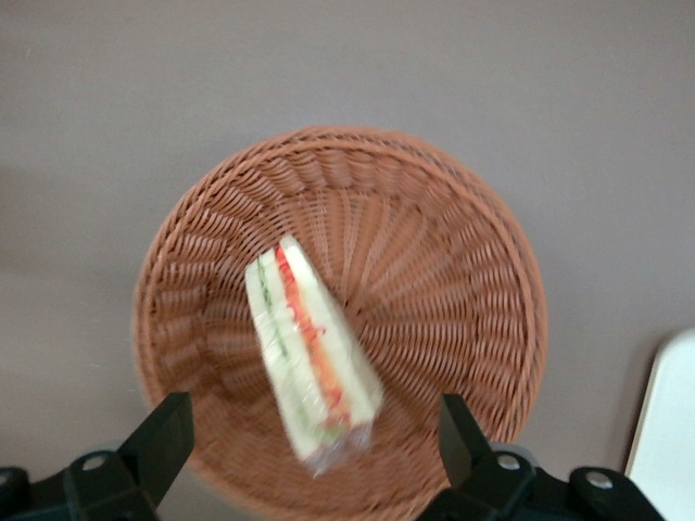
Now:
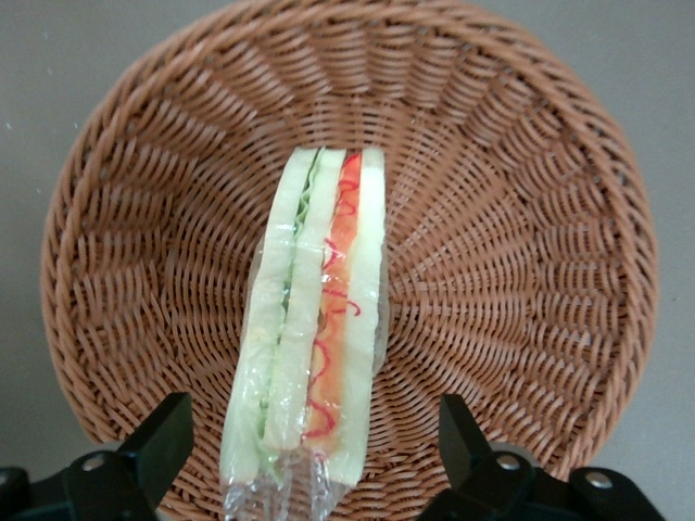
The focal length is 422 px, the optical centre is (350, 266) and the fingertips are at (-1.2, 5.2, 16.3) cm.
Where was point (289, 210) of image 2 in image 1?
[259, 303]
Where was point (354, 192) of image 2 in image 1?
[289, 268]
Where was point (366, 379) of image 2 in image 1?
[347, 361]
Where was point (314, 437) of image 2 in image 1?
[333, 408]
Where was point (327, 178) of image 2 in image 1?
[271, 271]
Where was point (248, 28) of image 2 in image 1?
[199, 201]
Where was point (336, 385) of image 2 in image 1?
[332, 375]
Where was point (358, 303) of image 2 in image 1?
[321, 326]
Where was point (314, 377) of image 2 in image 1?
[319, 379]
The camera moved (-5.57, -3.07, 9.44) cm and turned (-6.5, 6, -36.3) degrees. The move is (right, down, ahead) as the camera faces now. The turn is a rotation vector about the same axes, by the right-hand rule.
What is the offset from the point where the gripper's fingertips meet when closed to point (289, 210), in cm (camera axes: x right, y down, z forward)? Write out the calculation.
Match in image 1: (259, 303)
Lens distortion: small
With the camera's turn undone = (259, 303) rotated by (6.5, -6, 36.3) degrees = (224, 182)
Parallax in x = 224 - 289 = -65 px
Pixels from centre = 224 - 350 = -126 px
Depth = (focal length × move right - pixels from centre × move ahead) / parallax = (422 × (-5.57) - (-126) × 9.44) / (-65) = (-2350.54 - (-1189.44)) / (-65) = -1161.1 / (-65) = 17.9 cm
Right of the camera = (x - centre x) × depth / focal length = (289 - 350) × 17.9 / 422 = -2.6 cm
Down from the camera = (y - centre y) × depth / focal length = (210 - 266) × 17.9 / 422 = -2.4 cm
From the fingertips = (right, down, depth) - fingertips = (-2.6, -2.4, 17.9) - (-1.2, 5.2, 16.3) = (-1.4, -7.6, 1.6) cm
Would closing now pinch that exact spot? no
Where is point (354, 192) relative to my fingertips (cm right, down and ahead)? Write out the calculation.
Match in image 1: (289, 268)
Lens distortion: small
With the camera's turn undone = (289, 268) rotated by (6.5, -6, 36.3) degrees = (271, 171)
Parallax in x = 271 - 354 = -83 px
Pixels from centre = 271 - 350 = -79 px
Depth = (focal length × move right - pixels from centre × move ahead) / parallax = (422 × (-5.57) - (-79) × 9.44) / (-83) = (-2350.54 - (-745.76)) / (-83) = -1604.78 / (-83) = 19.3 cm
Right of the camera = (x - centre x) × depth / focal length = (354 - 350) × 19.3 / 422 = 0.2 cm
Down from the camera = (y - centre y) × depth / focal length = (192 - 266) × 19.3 / 422 = -3.4 cm
From the fingertips = (right, down, depth) - fingertips = (0.2, -3.4, 19.3) - (-1.2, 5.2, 16.3) = (1.4, -8.6, 3.0) cm
Would closing now pinch that exact spot? no
